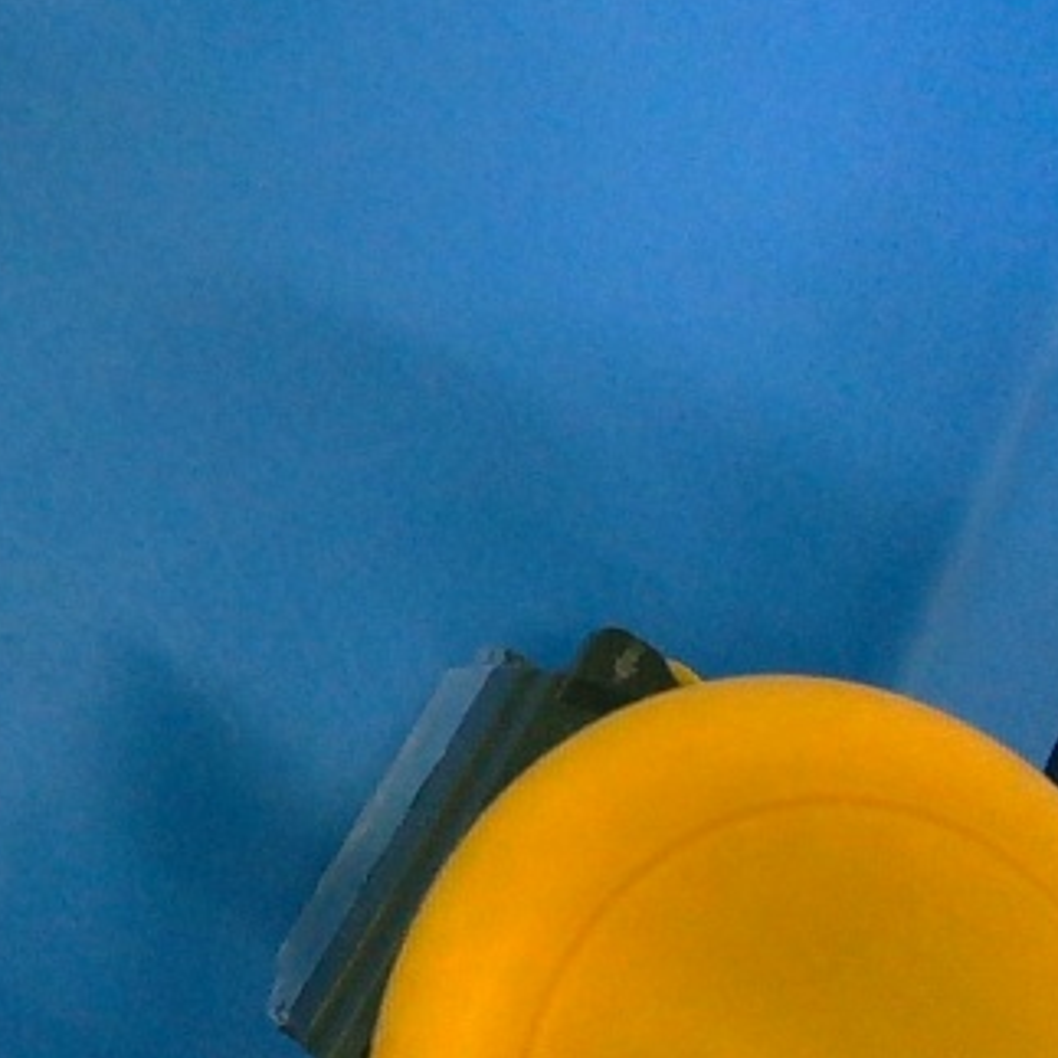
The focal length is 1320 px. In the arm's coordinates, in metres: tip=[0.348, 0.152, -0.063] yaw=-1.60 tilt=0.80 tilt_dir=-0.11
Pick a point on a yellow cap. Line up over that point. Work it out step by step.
Yellow cap: at (794, 954)
Spot straight below the gripper: (510, 760)
Gap right in the picture ≈ 0.008 m
Gap up in the picture ≈ -0.011 m
Picture right, in the arm's axes = (cos(yaw), sin(yaw)) = (cos(-1.60), sin(-1.60)) = (-0.029, -1.000)
Picture up, in the arm's axes = (-sin(yaw), cos(yaw)) = (1.000, -0.029)
Move = gap right × picture right + gap up × picture up = 0.008 × (-0.029, -1.000) + (-0.011) × (1.000, -0.029) = (-0.011, -0.008) m
Target = tip + move = (0.348, 0.152) + (-0.011, -0.008) = (0.337, 0.144) m
Distance to move = √((-0.011)² + (-0.008)²) = 0.014 m
Lined up before the move (within 0.02 m)? 0.014 < 0.02, so yes
